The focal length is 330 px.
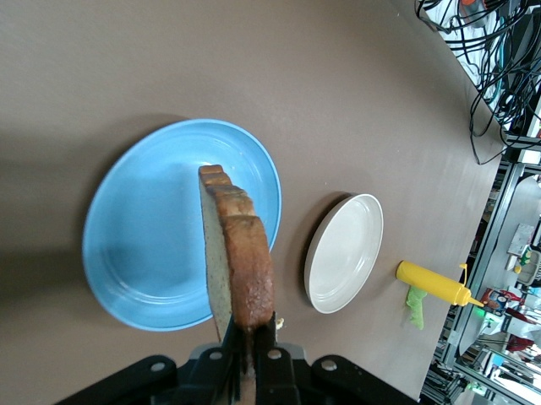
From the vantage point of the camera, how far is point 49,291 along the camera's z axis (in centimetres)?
24.4

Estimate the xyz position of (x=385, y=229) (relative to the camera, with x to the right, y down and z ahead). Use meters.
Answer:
(0.221, 0.047, 0.646)

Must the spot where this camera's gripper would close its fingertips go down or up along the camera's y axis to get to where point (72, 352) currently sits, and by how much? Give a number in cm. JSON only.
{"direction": "down", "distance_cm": 6.0}

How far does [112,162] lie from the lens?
25.1 cm

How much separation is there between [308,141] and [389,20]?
0.728ft

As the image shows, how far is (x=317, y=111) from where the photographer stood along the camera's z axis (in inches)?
15.91

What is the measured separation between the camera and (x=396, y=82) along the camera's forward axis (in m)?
0.517

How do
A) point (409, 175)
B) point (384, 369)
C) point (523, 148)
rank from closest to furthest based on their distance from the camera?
point (409, 175) < point (384, 369) < point (523, 148)

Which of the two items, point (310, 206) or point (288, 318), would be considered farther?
point (288, 318)

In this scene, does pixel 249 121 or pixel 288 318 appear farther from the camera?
pixel 288 318

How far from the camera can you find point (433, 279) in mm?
710

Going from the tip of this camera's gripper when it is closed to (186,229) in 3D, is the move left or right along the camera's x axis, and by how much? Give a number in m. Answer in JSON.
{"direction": "left", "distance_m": 0.071}

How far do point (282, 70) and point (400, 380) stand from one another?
43.94 inches

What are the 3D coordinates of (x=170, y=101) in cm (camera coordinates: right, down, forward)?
(-8.5, -8.6, 26.9)

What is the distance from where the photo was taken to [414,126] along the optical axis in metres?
0.610

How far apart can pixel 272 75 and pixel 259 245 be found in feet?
0.822

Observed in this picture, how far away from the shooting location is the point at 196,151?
289mm

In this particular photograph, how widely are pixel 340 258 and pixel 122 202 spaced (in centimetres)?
37.7

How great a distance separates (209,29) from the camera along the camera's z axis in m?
0.275

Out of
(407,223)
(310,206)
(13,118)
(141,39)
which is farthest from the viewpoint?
(407,223)

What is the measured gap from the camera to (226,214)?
0.152 metres

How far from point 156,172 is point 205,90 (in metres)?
0.086

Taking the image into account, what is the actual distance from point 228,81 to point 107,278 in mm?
200

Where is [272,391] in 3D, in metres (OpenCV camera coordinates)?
(0.000, 0.051, 0.090)

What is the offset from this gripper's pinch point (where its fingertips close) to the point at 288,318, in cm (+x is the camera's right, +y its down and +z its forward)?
(3.3, 10.6, 32.5)

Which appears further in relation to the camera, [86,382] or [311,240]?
[311,240]

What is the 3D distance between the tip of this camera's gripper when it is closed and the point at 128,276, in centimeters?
15.8
